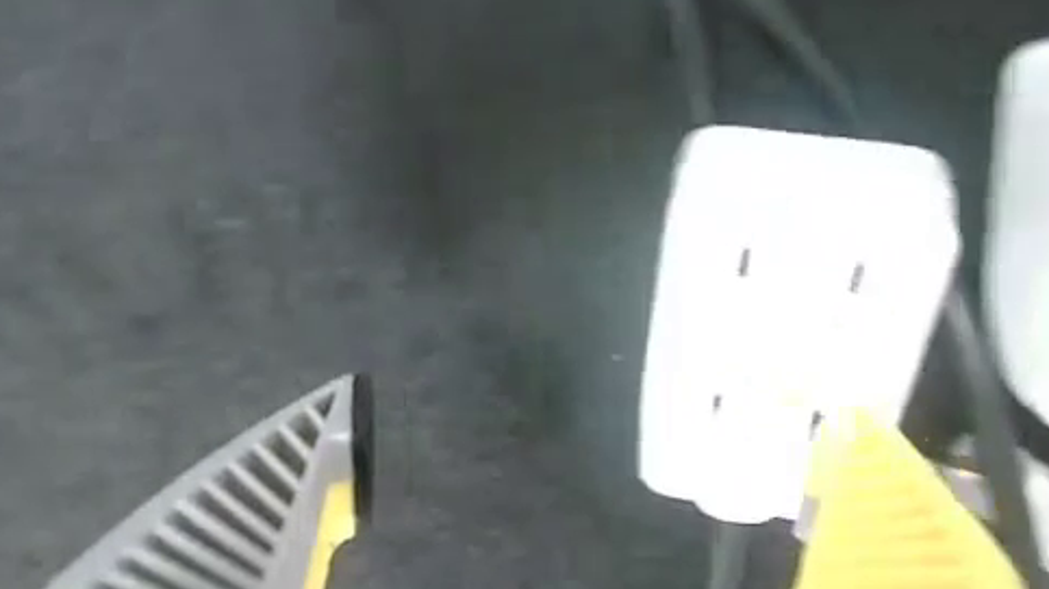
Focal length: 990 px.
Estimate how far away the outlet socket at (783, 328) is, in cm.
11.6
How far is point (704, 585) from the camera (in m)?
0.163
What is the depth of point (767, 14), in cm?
12.4
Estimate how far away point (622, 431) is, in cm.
15.1
